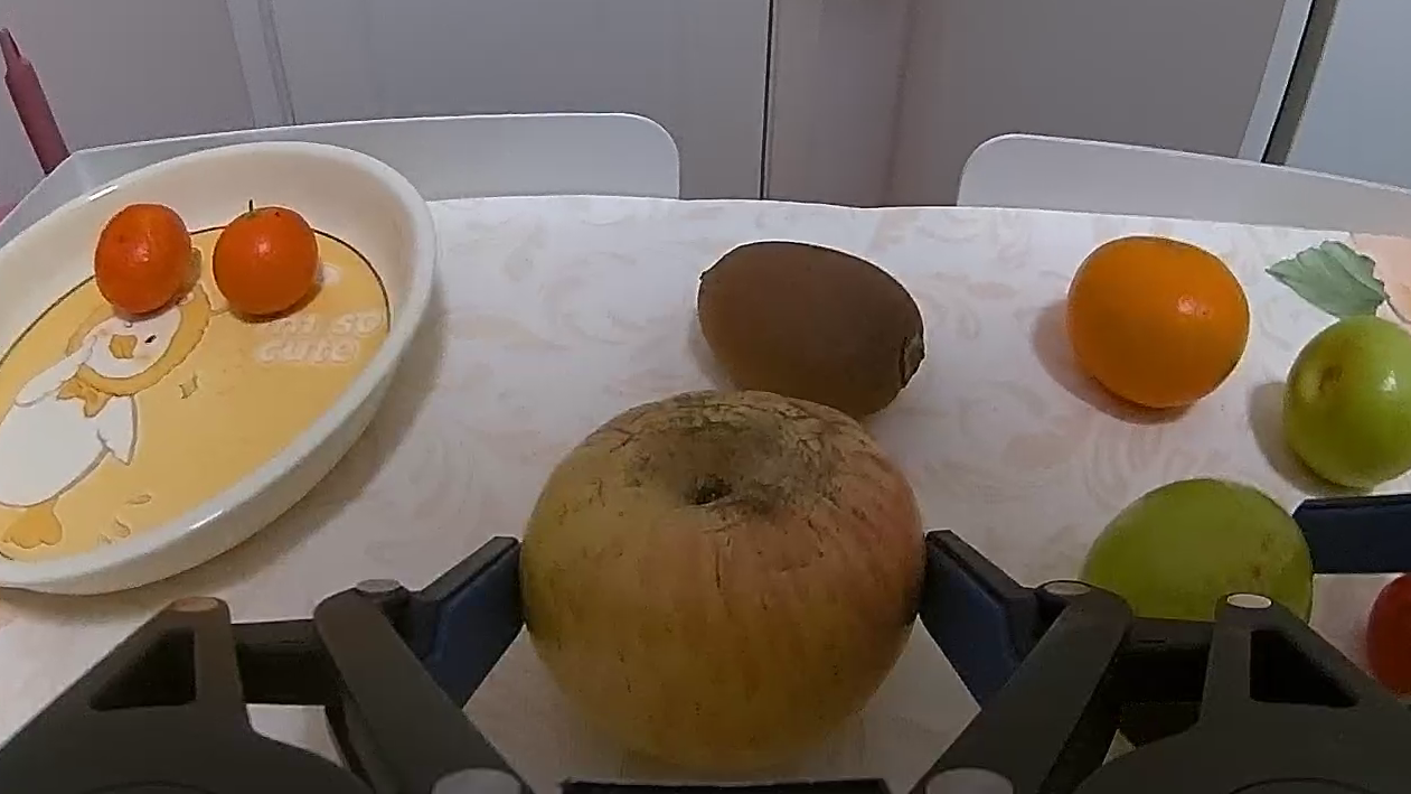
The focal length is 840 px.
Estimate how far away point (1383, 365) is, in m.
0.187
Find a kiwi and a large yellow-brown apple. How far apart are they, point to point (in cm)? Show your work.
Kiwi: at (809, 325), depth ≈ 21.7 cm
Large yellow-brown apple: at (725, 571), depth ≈ 11.7 cm
Difference across the image ≈ 4.5 cm
Depth difference = 21.7 − 11.7 = 10.0 cm
Total distance = √(difference across the image² + depth difference²) = √(4.5² + 10.0²) = 11.0 cm
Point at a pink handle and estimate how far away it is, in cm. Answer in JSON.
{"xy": [26, 101], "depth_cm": 34.5}
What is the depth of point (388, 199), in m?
0.255
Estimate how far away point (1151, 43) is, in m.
0.453
